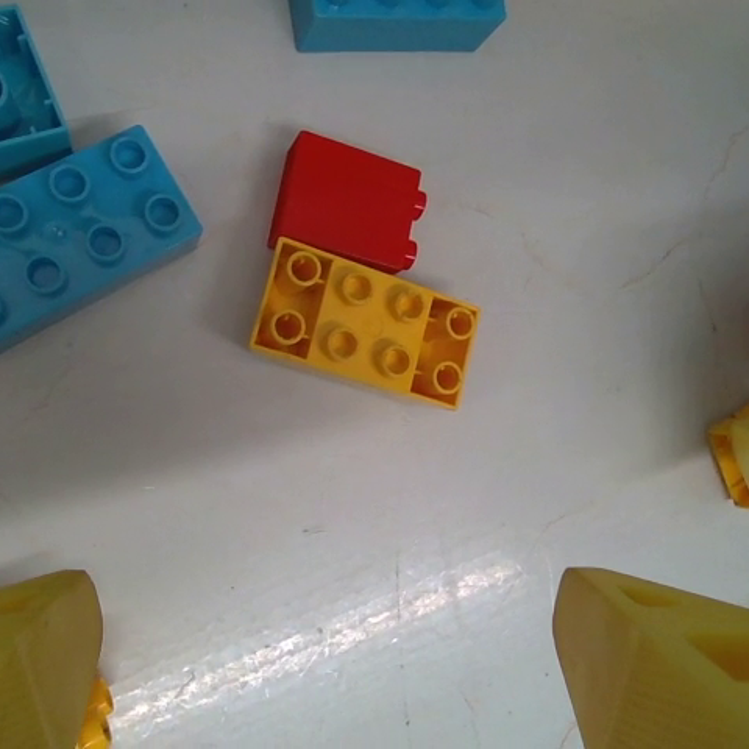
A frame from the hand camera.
Which way, up or down in the image, would the yellow-orange brick at (351, 320) have to slide to end up at the light blue brick at (326, 24)?
up
Would the fingertips move past the light blue brick at (326, 24) with the gripper advancing 6 cm? Answer yes or no.
no
